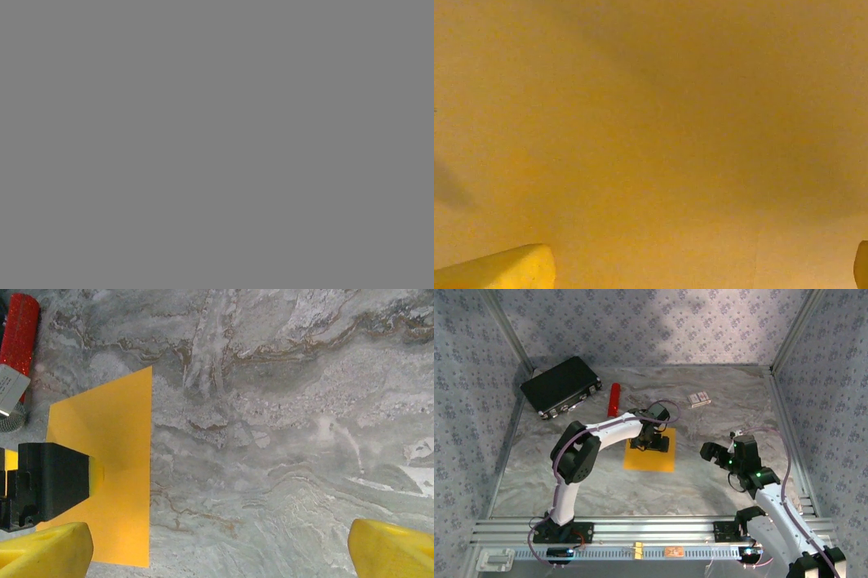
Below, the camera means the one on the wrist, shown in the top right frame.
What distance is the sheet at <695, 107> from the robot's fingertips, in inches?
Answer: ~1.8 inches
